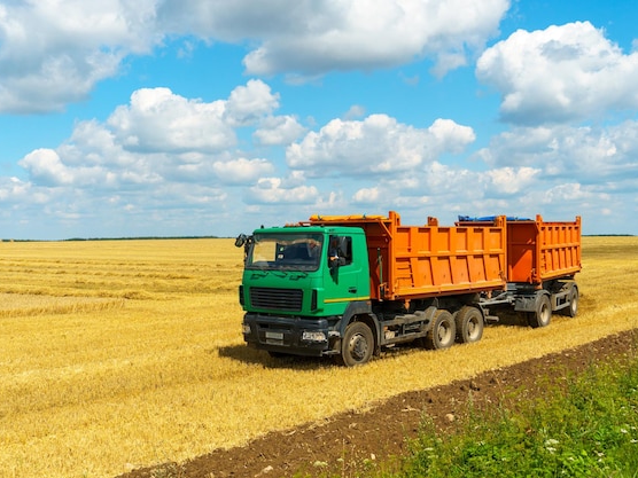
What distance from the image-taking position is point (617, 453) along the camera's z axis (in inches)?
252

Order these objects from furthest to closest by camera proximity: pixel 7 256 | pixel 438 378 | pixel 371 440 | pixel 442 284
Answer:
pixel 7 256
pixel 442 284
pixel 438 378
pixel 371 440

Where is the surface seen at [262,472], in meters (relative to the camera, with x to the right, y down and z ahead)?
(-0.59, 2.43, 7.18)

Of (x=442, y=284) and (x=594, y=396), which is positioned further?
(x=442, y=284)

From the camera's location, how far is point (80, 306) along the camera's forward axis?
76.3 ft

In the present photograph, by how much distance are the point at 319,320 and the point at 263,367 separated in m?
1.64

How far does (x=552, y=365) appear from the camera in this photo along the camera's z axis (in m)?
12.3

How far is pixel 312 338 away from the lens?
12567 millimetres

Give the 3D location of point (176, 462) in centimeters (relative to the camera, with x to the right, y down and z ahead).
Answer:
(-158, 248, 769)

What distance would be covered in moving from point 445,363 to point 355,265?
2.57m

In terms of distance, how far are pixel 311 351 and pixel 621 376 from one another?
17.7ft

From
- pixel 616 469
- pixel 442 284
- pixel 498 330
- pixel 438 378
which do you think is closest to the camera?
pixel 616 469

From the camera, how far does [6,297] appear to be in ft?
86.8

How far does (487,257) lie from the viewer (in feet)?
55.2

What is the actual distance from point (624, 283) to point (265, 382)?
21993 millimetres

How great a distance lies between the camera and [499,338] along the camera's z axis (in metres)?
16.7

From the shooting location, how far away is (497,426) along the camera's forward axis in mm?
7498

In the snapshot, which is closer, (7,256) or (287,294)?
(287,294)

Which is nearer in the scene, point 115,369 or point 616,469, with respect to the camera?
point 616,469

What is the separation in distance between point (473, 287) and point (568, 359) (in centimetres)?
360

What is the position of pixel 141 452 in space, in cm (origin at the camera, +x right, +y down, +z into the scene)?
(-208, 251, 816)

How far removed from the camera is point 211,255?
66532 millimetres

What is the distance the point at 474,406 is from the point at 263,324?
503cm
